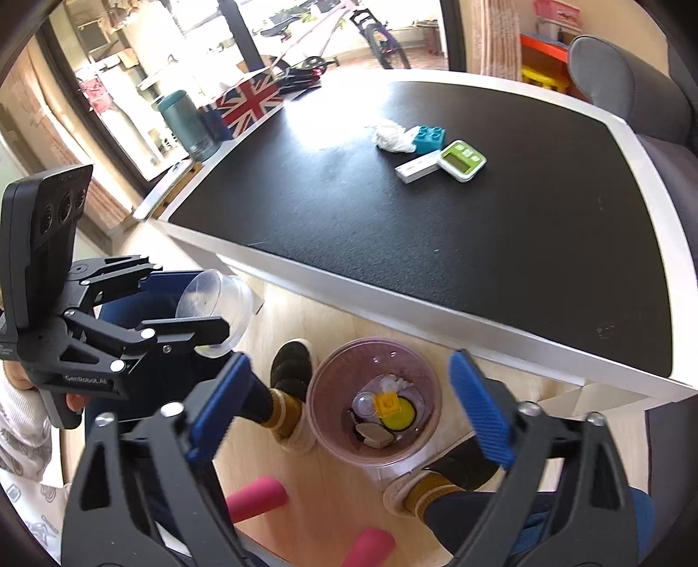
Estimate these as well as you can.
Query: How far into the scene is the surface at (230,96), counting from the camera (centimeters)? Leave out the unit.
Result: 38.5
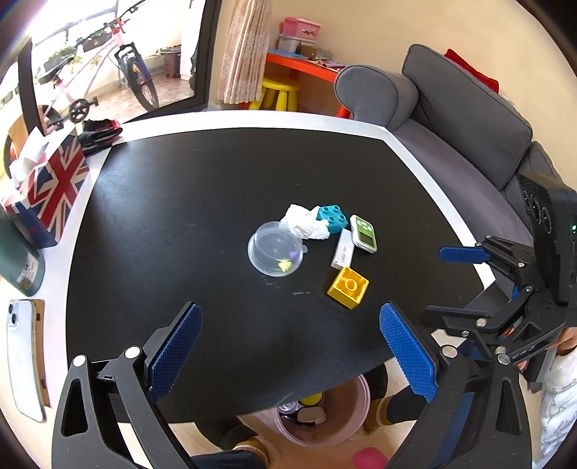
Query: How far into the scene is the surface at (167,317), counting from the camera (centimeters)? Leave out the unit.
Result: 18.1
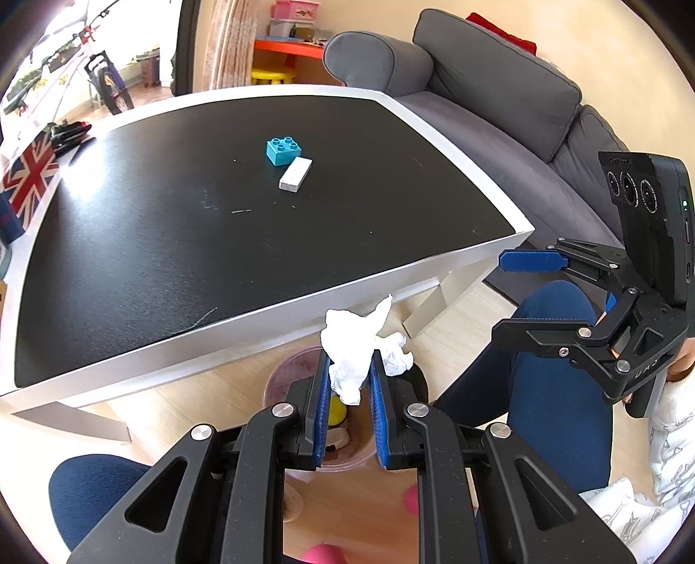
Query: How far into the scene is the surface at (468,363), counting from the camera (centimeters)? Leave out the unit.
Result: 73.0
